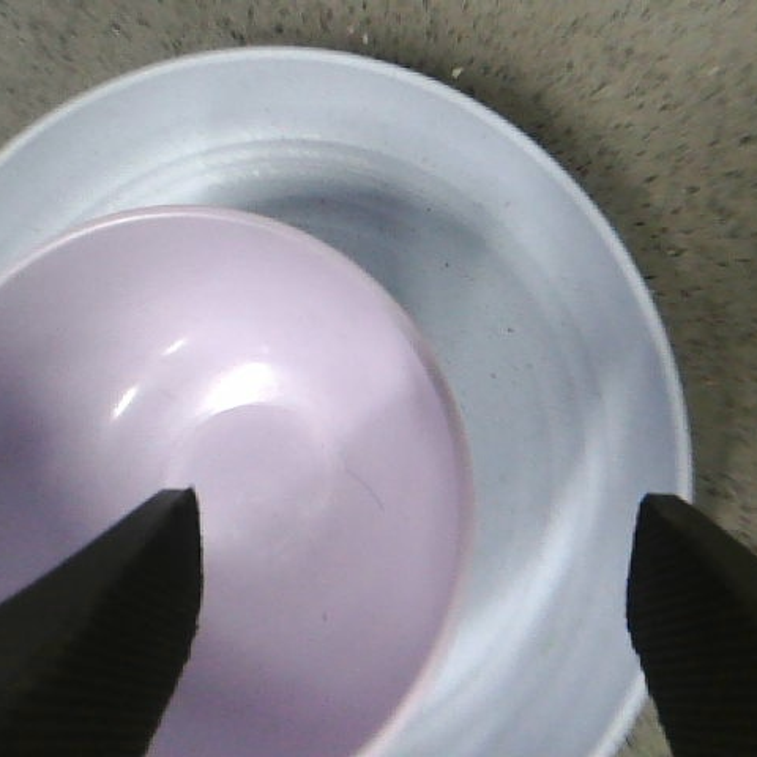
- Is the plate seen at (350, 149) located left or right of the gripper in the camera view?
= left
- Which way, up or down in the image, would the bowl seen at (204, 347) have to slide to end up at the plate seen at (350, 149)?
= up
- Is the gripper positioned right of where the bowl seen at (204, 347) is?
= Yes
